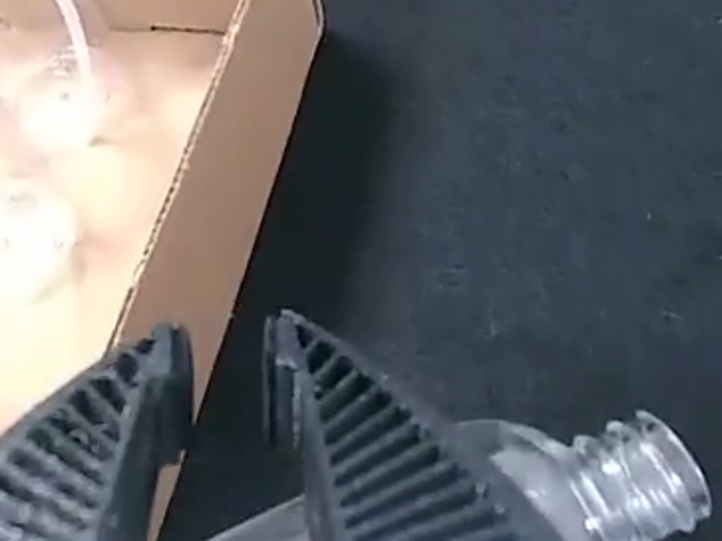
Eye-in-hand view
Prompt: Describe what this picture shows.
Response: A black ribbed two-fingered gripper is held over a dark surface, near an open brown container with brightly lit clear items inside and a clear item with a threaded neck lying beside it.

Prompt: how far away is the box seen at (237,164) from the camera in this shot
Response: 7.9 inches

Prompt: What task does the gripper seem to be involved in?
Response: Handling plastic bottles

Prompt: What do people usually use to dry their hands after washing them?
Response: A towel

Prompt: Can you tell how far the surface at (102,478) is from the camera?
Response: 4.0 inches

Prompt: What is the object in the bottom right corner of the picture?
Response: It is a clear bottle with an open, threaded neck.

